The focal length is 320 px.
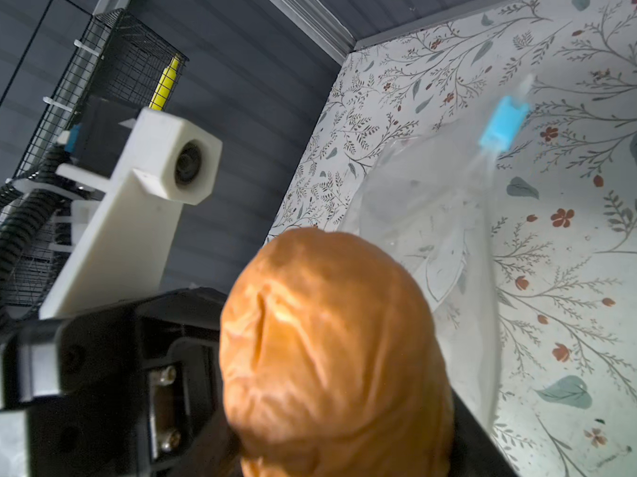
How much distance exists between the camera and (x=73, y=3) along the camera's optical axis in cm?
48.3

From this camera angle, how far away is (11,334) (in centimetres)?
10.1

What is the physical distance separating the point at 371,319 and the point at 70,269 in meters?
0.114

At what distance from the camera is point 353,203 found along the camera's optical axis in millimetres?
463

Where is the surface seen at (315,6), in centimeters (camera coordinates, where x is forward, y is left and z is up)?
(62.4, 0.6, 44.5)

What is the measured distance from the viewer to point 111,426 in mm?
123

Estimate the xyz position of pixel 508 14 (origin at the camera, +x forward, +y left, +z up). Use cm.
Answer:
(34.9, -22.9, 25.4)

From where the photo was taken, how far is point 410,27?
1.686 ft

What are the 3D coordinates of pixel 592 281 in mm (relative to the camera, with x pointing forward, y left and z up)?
(220, -203, -30)

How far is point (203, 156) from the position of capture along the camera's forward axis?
0.503 ft

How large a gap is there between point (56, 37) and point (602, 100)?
0.691 meters

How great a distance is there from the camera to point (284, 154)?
70.6 centimetres

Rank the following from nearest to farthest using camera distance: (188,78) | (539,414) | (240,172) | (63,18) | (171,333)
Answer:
(171,333) → (539,414) → (63,18) → (188,78) → (240,172)

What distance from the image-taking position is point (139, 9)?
0.524 meters

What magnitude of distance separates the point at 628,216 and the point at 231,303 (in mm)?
283

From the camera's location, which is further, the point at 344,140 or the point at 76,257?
the point at 344,140

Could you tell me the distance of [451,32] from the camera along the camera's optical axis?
0.419 meters

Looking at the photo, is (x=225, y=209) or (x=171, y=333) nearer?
(x=171, y=333)

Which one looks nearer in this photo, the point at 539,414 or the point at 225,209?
the point at 539,414

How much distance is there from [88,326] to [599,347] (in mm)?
289

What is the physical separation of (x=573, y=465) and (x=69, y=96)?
2.312 feet

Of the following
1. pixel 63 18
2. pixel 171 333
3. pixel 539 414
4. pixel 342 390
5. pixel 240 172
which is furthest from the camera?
pixel 240 172

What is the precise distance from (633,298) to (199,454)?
0.271m
